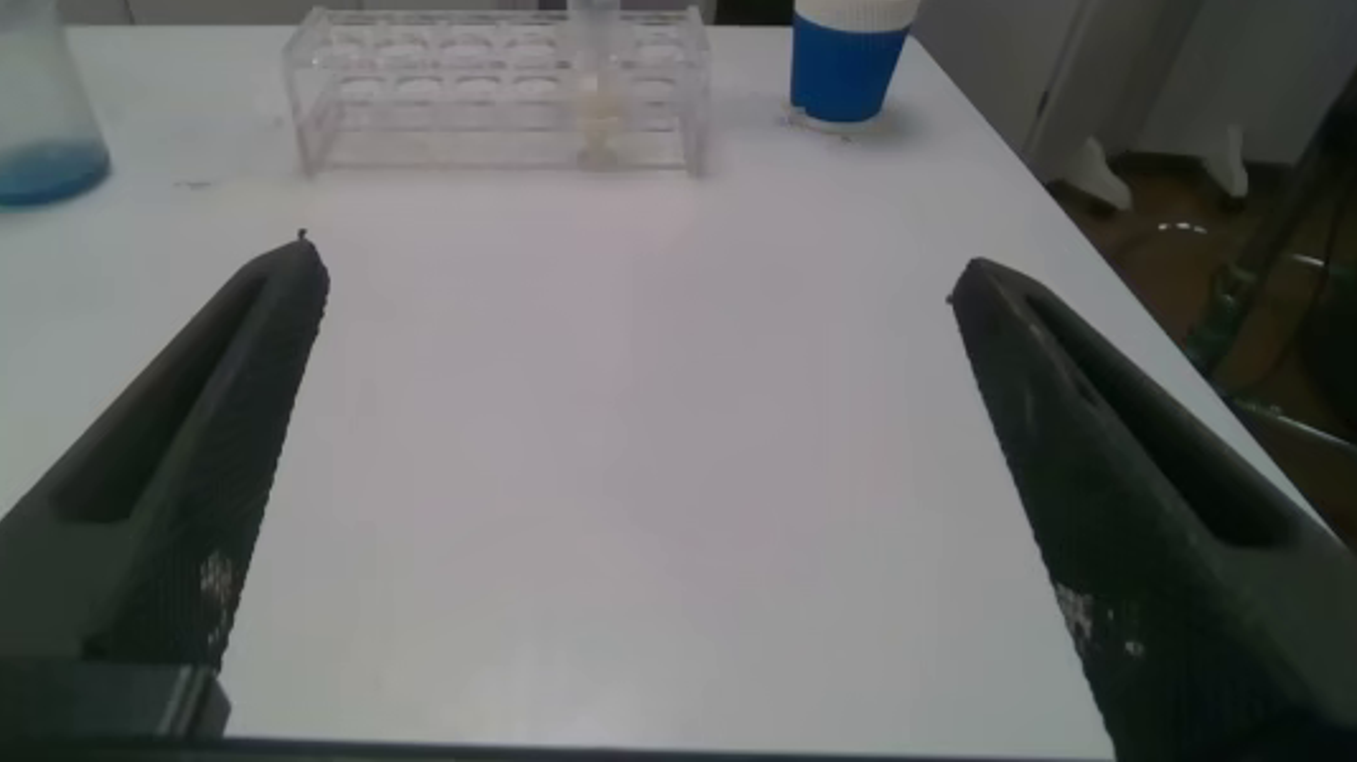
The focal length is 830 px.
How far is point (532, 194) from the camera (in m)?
0.47
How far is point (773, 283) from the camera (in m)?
0.41
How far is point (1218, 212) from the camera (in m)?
1.69
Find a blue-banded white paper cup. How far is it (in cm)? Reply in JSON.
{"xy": [857, 3], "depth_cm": 47.4}
